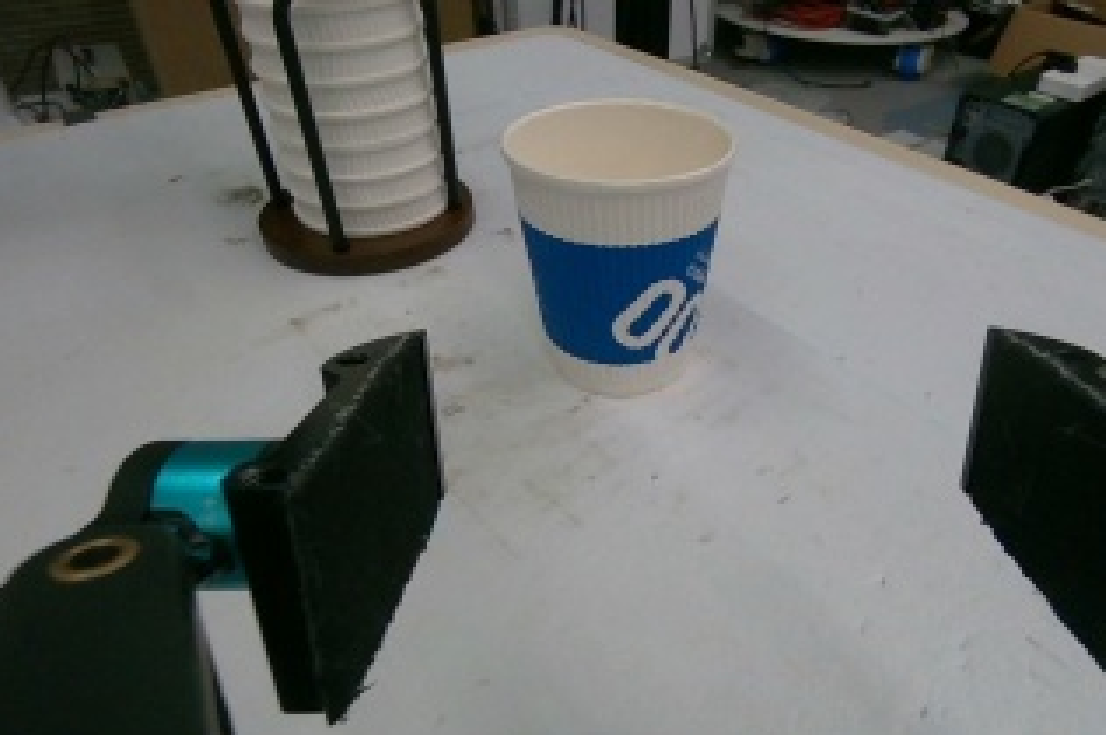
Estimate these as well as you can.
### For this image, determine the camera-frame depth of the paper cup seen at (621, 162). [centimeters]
29.9 centimeters

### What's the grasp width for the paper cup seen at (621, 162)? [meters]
0.065 meters

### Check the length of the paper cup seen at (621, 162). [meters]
0.108 meters

